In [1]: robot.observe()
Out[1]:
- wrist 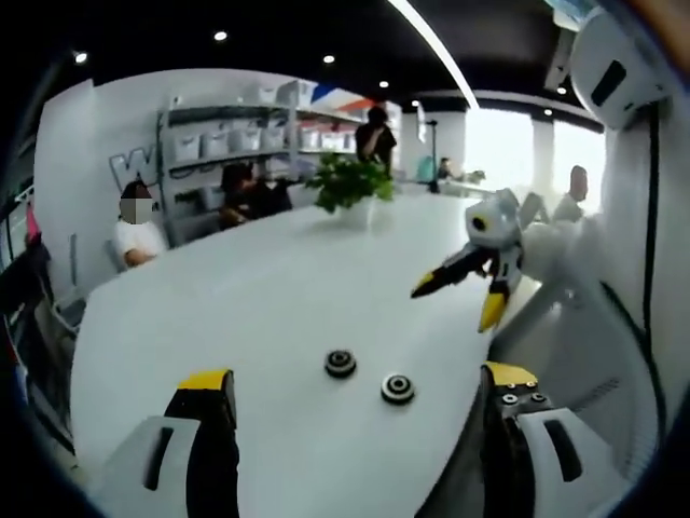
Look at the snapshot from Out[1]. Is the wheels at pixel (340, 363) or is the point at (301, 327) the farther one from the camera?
the point at (301, 327)
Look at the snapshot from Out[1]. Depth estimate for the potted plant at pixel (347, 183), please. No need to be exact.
83 centimetres
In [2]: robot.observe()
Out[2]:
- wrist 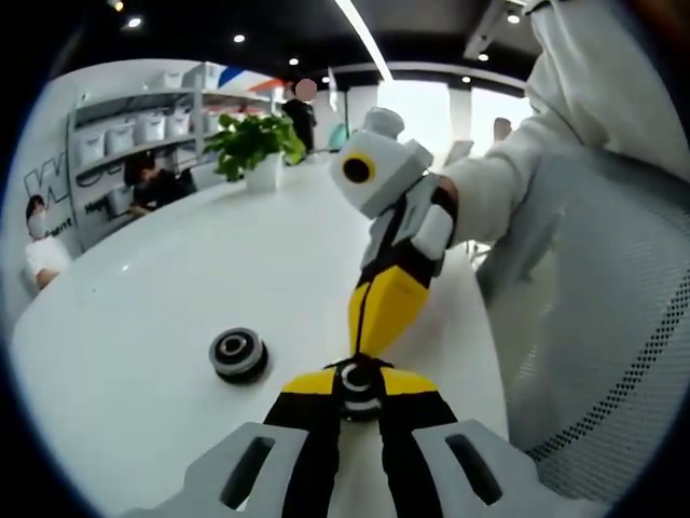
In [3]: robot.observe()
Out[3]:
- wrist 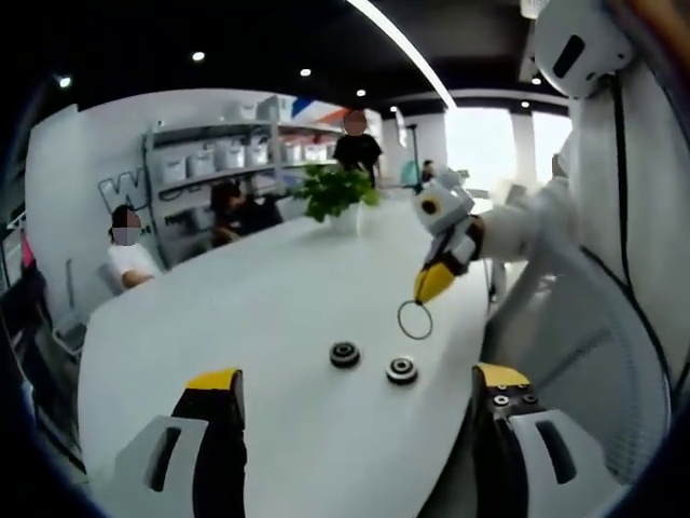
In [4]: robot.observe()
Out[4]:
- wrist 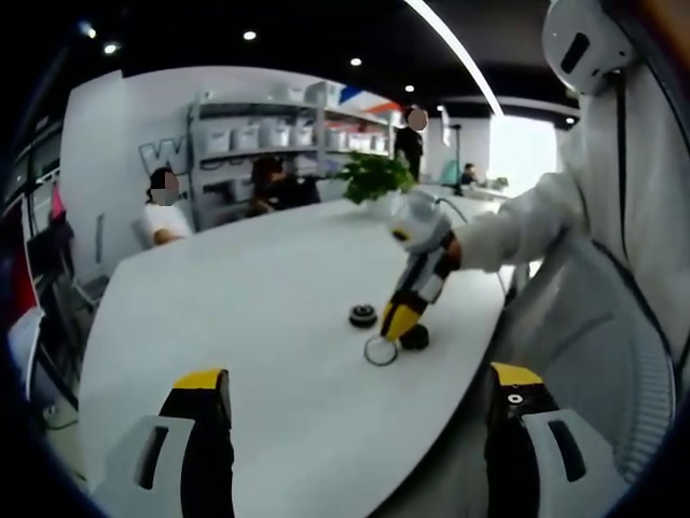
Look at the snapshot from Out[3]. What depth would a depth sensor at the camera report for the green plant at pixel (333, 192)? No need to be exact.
87 centimetres
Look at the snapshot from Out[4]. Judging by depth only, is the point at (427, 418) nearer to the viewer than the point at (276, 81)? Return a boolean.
true
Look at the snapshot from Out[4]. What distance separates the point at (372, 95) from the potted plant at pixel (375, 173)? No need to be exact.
356 centimetres
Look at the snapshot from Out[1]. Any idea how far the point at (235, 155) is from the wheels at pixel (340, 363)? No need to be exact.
218 centimetres
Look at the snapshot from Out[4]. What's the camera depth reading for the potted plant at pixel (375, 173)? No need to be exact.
88 centimetres
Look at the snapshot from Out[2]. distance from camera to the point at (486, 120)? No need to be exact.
357 centimetres
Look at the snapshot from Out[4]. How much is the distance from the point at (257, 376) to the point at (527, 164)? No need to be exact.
540 centimetres
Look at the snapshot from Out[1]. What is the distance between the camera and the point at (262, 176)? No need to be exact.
261 centimetres
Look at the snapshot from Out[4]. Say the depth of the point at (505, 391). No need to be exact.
7 centimetres
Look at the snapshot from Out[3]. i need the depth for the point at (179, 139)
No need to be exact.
159 centimetres
